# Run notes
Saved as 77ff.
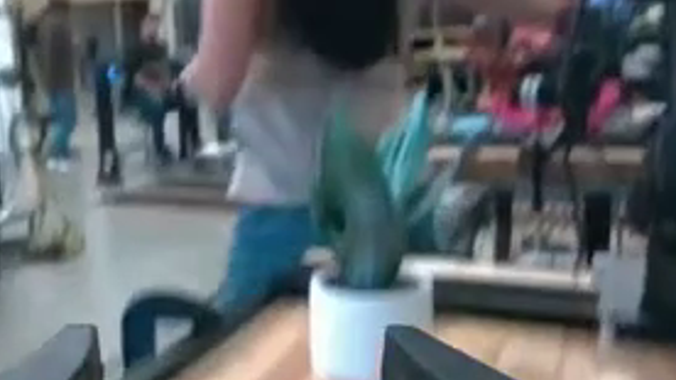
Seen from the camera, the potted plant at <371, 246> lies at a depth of 62 cm.
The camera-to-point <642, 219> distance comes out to 74 cm.
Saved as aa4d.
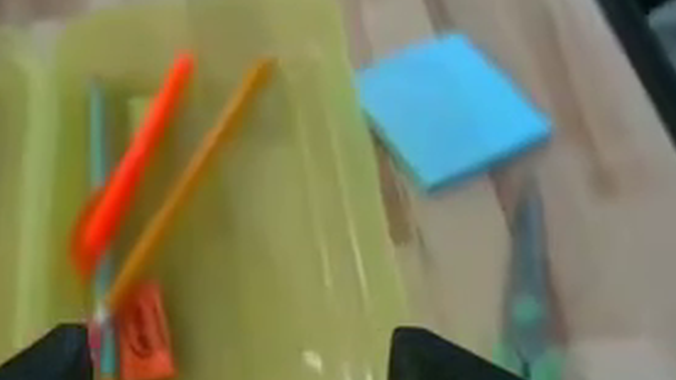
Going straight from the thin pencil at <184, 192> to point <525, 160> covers 16 cm.
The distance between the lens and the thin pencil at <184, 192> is 35 cm.
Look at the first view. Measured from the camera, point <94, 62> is 466 cm away.
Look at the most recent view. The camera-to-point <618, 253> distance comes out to 38 cm.
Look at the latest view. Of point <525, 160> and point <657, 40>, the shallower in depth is point <525, 160>.
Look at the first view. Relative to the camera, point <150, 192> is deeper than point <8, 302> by 163 cm.
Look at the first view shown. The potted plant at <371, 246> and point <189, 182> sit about 437 cm from each other.
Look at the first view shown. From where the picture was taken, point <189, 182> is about 488 cm away.
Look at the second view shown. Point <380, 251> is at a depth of 36 cm.
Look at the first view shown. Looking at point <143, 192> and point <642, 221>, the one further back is point <143, 192>.
